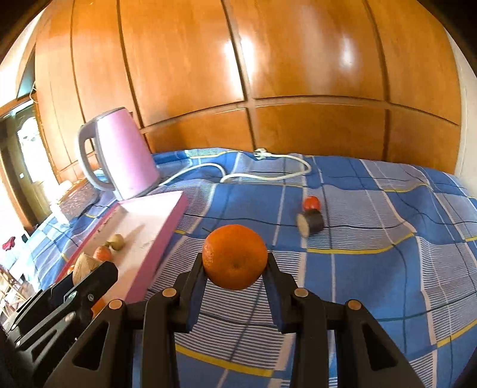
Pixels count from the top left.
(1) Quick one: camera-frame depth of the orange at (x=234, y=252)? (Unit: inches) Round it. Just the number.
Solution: 4
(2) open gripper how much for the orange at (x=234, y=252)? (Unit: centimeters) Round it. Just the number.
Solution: 4
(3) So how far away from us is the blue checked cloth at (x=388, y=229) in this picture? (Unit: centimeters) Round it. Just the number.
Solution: 20
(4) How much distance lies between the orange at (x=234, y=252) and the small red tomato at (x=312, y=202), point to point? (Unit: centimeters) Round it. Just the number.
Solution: 20
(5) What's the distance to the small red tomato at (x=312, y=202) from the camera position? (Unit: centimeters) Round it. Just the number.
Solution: 26
